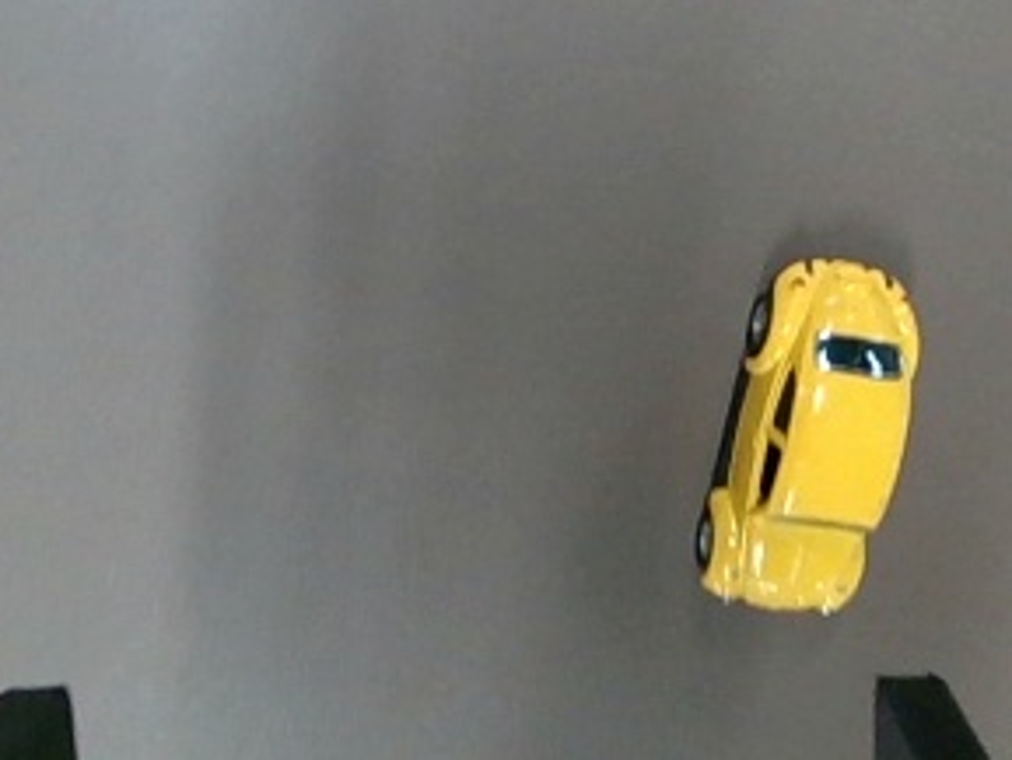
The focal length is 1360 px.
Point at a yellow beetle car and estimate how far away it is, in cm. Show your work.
Position in the image: (831, 341)
Edge pixels: (770, 607), (856, 264)
Size in the image = √((856 - 770)² + (607 - 264)²) = 354 px
Real size ≈ 10.4 cm
Depth = focal length × real size / size in the image = 1360 × 10.4 / 354 = 40.0 cm
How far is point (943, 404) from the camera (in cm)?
41.8
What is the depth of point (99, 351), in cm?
37.7
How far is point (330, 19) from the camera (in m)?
0.367
